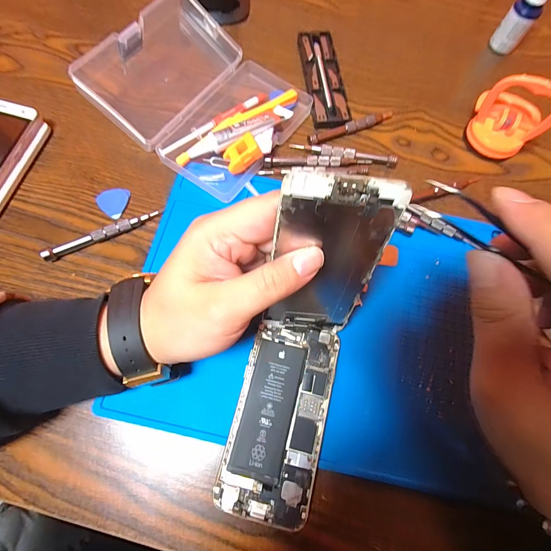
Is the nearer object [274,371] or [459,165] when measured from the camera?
[274,371]

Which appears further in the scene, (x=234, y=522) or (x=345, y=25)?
(x=345, y=25)

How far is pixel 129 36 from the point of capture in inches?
11.13

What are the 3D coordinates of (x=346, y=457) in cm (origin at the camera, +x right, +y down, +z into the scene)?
(5.2, 13.4, 22.4)

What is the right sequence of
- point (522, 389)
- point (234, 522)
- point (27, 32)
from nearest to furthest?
point (522, 389) < point (234, 522) < point (27, 32)

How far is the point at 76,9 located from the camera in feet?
1.19

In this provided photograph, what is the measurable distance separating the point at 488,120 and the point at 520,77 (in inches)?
1.85

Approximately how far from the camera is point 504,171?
31.1 centimetres

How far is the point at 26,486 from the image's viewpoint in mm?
213

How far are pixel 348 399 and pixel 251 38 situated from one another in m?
0.40

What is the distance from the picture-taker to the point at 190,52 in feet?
1.11

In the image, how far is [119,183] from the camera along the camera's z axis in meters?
0.29

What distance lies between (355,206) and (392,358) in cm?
14.9

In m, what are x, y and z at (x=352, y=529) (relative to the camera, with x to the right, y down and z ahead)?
(0.054, 0.177, 0.212)

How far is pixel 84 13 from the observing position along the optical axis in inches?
14.31

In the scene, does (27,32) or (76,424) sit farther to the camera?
(27,32)

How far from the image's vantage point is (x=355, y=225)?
162mm

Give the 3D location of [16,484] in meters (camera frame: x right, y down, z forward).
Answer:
(-0.181, 0.146, 0.213)

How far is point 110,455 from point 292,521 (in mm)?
137

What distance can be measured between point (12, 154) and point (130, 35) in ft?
0.51

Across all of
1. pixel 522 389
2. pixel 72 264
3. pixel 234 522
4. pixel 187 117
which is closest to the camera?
pixel 522 389

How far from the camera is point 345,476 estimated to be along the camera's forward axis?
0.22 meters

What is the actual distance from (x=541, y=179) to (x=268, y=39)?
0.33 meters
